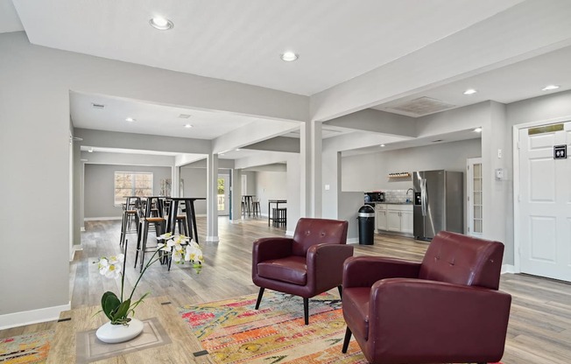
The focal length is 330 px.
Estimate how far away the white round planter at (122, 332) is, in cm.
155.5
